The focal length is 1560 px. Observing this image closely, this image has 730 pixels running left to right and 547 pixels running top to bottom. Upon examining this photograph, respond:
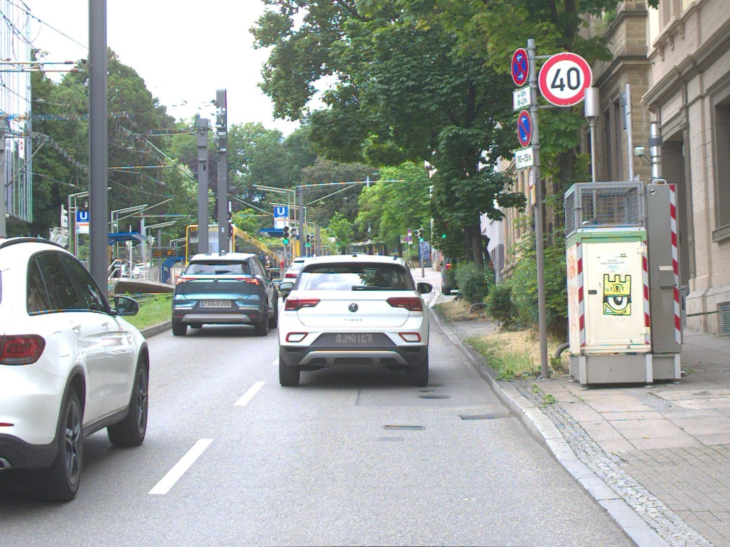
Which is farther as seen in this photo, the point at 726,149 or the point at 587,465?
the point at 726,149

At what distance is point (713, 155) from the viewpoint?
24.6 meters

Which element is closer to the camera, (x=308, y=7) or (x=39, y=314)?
(x=39, y=314)

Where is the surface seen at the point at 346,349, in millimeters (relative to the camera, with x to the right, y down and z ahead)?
(-200, 837, 17344)

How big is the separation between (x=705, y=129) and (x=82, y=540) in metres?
18.3

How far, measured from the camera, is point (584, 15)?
19104 millimetres

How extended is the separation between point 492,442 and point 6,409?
595cm

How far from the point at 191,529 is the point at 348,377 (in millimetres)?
8571

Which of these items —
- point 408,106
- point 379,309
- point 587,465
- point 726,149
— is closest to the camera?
point 587,465

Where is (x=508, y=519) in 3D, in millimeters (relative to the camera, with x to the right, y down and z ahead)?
(854, 1462, 9320)

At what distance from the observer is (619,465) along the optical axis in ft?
37.8

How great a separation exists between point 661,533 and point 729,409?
595 centimetres

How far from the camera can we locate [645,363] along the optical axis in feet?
51.5

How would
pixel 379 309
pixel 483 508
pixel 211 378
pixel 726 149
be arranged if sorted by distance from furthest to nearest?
pixel 726 149
pixel 211 378
pixel 379 309
pixel 483 508

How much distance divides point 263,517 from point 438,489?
1.55 meters

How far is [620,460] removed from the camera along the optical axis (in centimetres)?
1155

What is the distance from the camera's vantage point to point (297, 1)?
3854 centimetres

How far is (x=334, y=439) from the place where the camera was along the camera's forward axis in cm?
1357

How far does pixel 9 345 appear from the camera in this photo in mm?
8457

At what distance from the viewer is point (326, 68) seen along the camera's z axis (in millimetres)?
38327

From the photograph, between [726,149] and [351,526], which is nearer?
[351,526]

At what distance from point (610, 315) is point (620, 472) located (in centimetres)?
474

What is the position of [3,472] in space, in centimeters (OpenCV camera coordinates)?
(-193, 105, 838)
